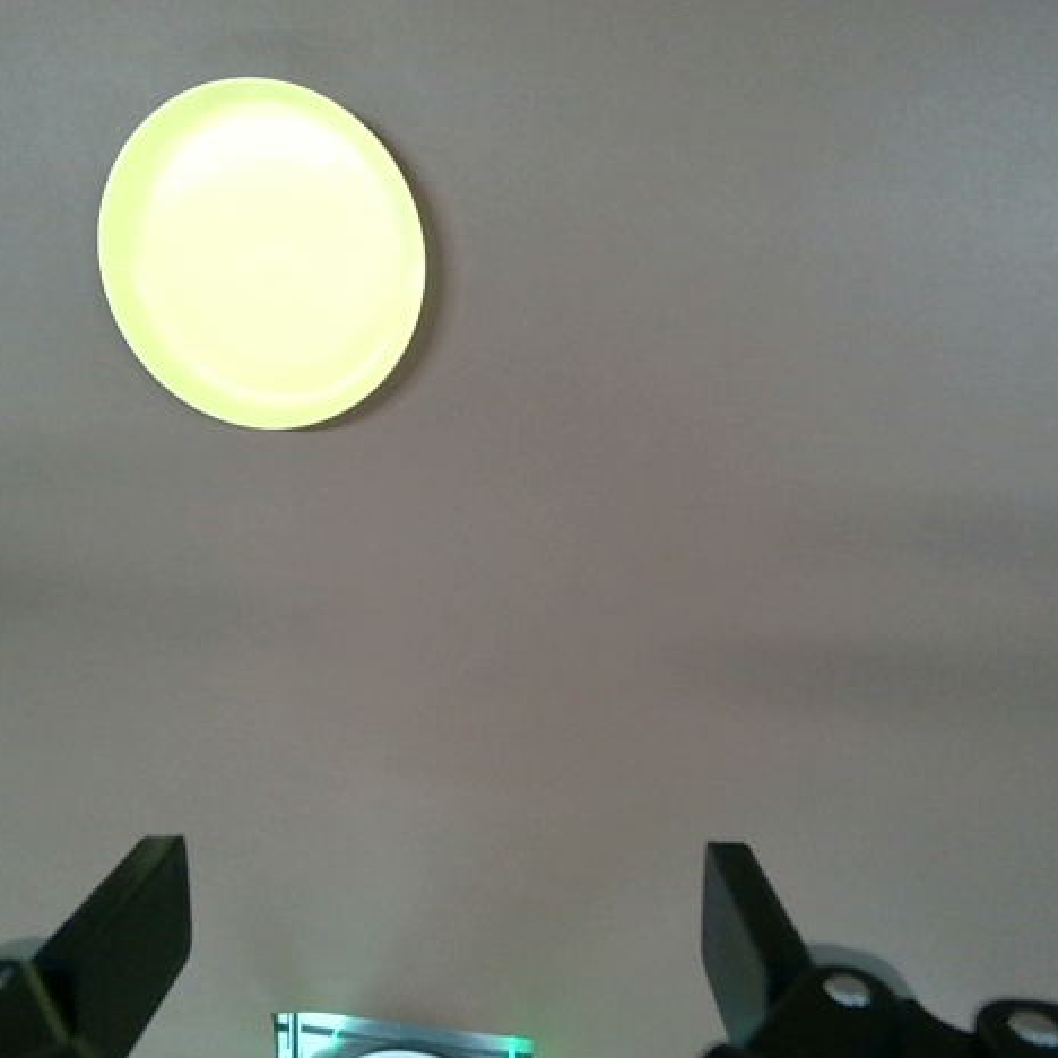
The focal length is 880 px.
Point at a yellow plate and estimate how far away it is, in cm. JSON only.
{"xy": [261, 231], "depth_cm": 48.8}
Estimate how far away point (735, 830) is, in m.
0.576
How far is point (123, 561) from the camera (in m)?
0.557
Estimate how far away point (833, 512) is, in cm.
51.0
